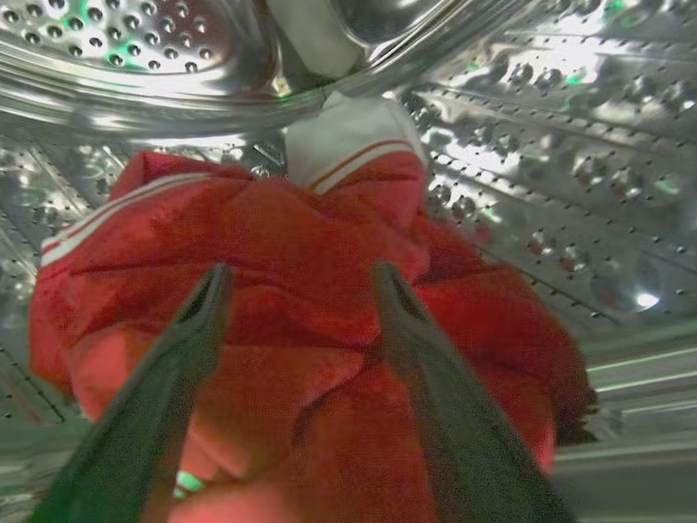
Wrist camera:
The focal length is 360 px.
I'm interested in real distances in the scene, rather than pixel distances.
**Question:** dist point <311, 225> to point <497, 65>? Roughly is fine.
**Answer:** Around 0.20 metres.

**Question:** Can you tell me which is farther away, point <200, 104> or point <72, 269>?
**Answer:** Point <200, 104>.

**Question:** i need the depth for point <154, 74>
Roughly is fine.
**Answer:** Around 0.26 metres.

